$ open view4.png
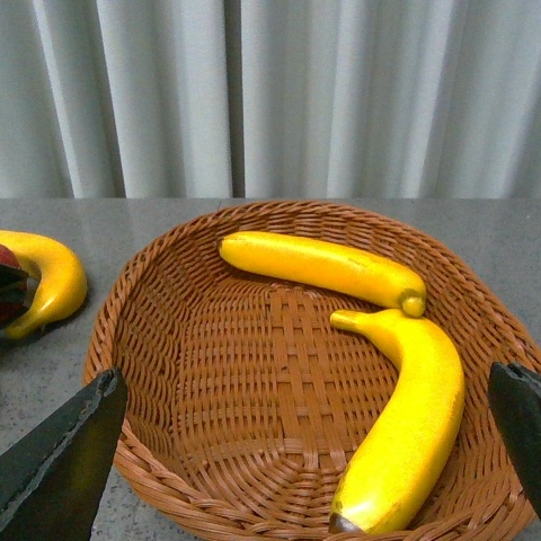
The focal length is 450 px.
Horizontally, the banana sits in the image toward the right.
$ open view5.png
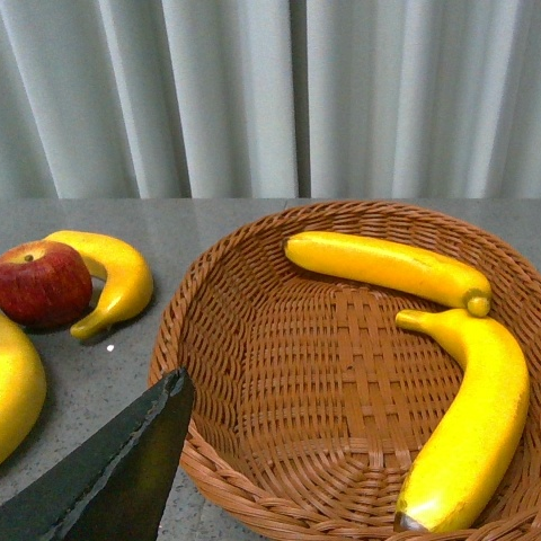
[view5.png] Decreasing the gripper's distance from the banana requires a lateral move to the left.
